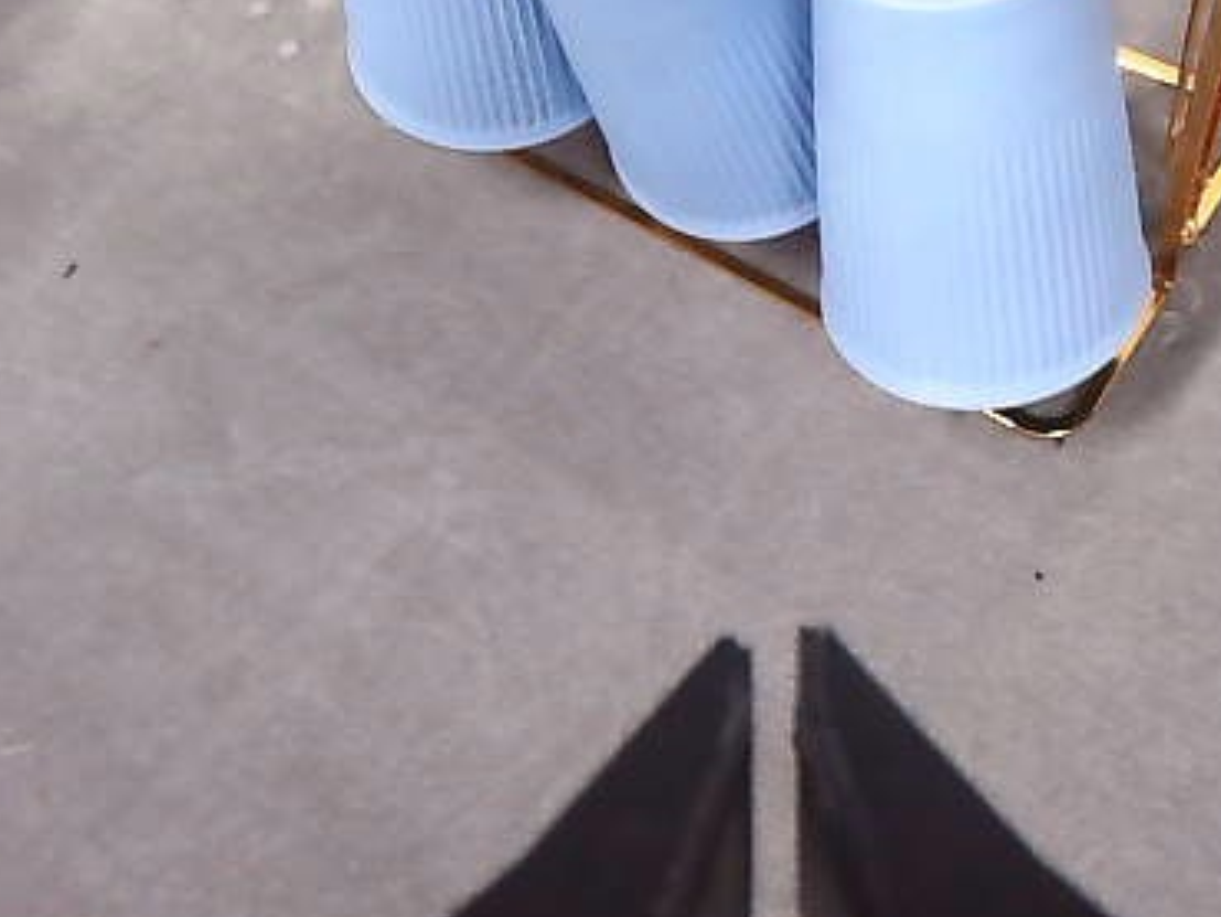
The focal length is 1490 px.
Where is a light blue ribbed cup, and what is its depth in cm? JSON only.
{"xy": [987, 273], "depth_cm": 32.0}
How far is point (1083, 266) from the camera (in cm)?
32.8
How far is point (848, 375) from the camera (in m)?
0.412
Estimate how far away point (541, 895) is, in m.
0.082
